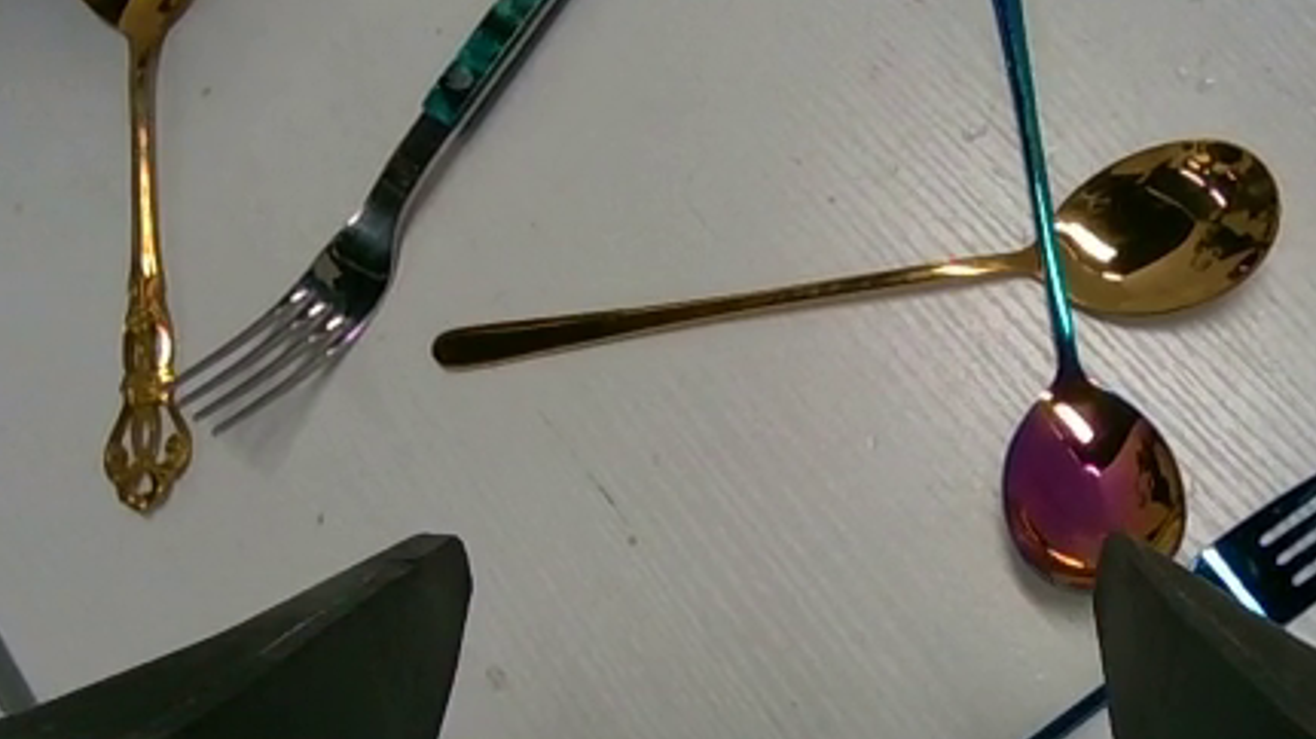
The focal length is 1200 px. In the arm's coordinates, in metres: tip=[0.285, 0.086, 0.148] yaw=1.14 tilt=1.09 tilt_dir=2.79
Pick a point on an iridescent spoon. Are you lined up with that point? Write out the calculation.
Iridescent spoon: at (1088, 487)
Where the gripper would land if lowered vertically: (891, 622)
Gap right in the image ≈ 0.045 m
Gap up in the image ≈ 0.027 m
Image right, in the arm's axes = (cos(yaw), sin(yaw)) = (cos(1.14), sin(1.14)) = (0.418, 0.909)
Image up, in the arm's axes = (-sin(yaw), cos(yaw)) = (-0.909, 0.418)
Move = gap right × image right + gap up × image up = 0.045 × (0.418, 0.909) + 0.027 × (-0.909, 0.418) = (-0.006, 0.052) m
New position = tip + move = (0.285, 0.086) + (-0.006, 0.052) = (0.279, 0.138) m
Length of the move = √((-0.006)² + 0.052²) = 0.052 m
Lined up (within 0.02 m)? 0.052 ≥ 0.02, so no
